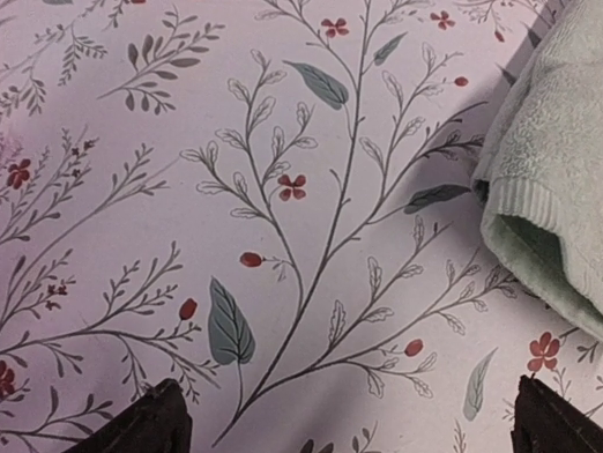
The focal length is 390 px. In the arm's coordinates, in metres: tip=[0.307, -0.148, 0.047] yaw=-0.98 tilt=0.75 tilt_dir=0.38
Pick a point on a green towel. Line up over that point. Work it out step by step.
Green towel: pixel (578, 175)
Where the gripper would land: (329, 380)
Error right in the image ≈ 0.101 m
Error up in the image ≈ 0.078 m
Image right, in the arm's axes = (cos(yaw), sin(yaw)) = (cos(-0.98), sin(-0.98)) = (0.557, -0.830)
Image up, in the arm's axes = (-sin(yaw), cos(yaw)) = (0.830, 0.557)
Move = error right × image right + error up × image up = 0.101 × (0.557, -0.830) + 0.078 × (0.830, 0.557) = (0.121, -0.040) m
Goal = tip + move = (0.307, -0.148) + (0.121, -0.040) = (0.428, -0.188) m
Distance to move = √(0.121² + (-0.040)²) = 0.127 m
Already lined up (within 0.02 m)? 0.127 ≥ 0.02, so no
